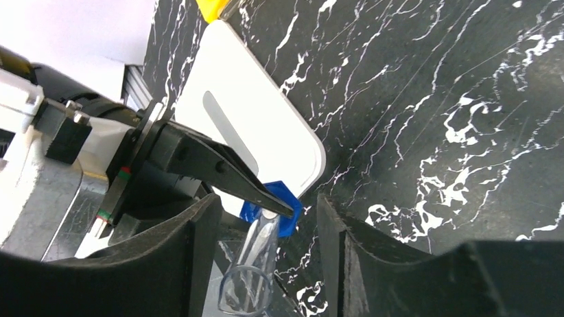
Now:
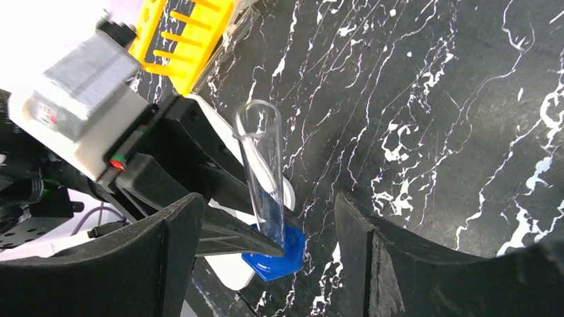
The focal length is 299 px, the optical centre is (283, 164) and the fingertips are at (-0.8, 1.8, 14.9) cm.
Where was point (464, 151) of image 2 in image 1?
[557, 149]
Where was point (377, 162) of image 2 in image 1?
[434, 140]
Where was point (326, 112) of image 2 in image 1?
[381, 68]
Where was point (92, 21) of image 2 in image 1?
out of view
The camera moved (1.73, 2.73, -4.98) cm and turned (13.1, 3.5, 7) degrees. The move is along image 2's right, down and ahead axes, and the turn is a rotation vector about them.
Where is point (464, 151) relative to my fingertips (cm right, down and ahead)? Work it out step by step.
Same point in image 1: (557, 149)
Lens distortion: small
Corrected for the turn = (557, 149) rotated by (-13.1, -3.5, -7) degrees = (526, 186)
Shift in x = 526 - 464 = 62 px
Pixels from centre = 526 - 283 = 243 px
Depth = (focal length * move right - pixels from centre * move ahead) / shift = (299 * 1.73 - 243 * (-4.98)) / 62 = (517.27 - (-1210.14)) / 62 = 1727.41 / 62 = 27.9 cm
Right of the camera: about 17.1 cm
Down from the camera: about -1.2 cm
Offset = (right, down, depth) - fingertips = (17.1, -1.2, 27.9) - (-0.8, 1.8, 14.9) = (17.9, -3.0, 13.0) cm
If I closed now, would that point be between the fingertips? no
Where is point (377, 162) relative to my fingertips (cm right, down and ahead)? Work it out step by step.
Same point in image 1: (434, 140)
Lens distortion: small
Corrected for the turn = (434, 140) rotated by (-13.1, -3.5, -7) degrees = (412, 192)
Shift in x = 412 - 377 = 35 px
Pixels from centre = 412 - 283 = 129 px
Depth = (focal length * move right - pixels from centre * move ahead) / shift = (299 * 1.73 - 129 * (-4.98)) / 35 = (517.27 - (-642.42)) / 35 = 1159.69 / 35 = 33.1 cm
Right of the camera = (x - centre x) * depth / focal length = (377 - 283) * 33.1 / 299 = 10.4 cm
Down from the camera = (y - centre y) * depth / focal length = (162 - 164) * 33.1 / 299 = -0.2 cm
Offset = (right, down, depth) - fingertips = (10.4, -0.2, 33.1) - (-0.8, 1.8, 14.9) = (11.2, -2.0, 18.2) cm
If I closed now, would that point be between the fingertips? no
